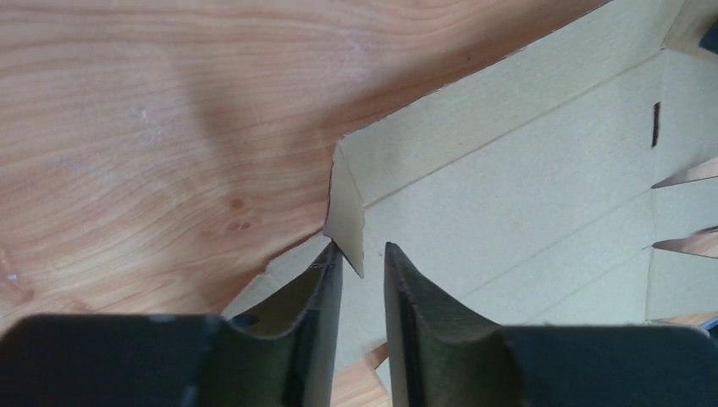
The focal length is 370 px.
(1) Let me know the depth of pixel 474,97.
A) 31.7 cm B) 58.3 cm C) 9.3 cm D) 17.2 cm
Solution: D
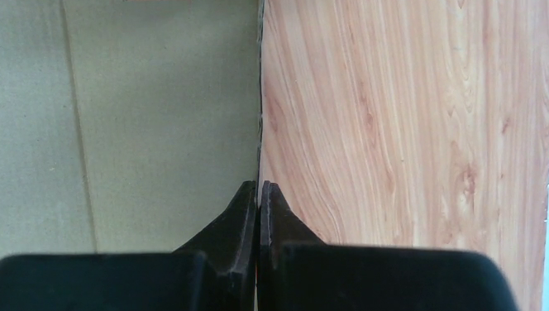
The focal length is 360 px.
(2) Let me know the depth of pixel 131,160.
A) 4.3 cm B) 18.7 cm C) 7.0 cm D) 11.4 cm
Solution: B
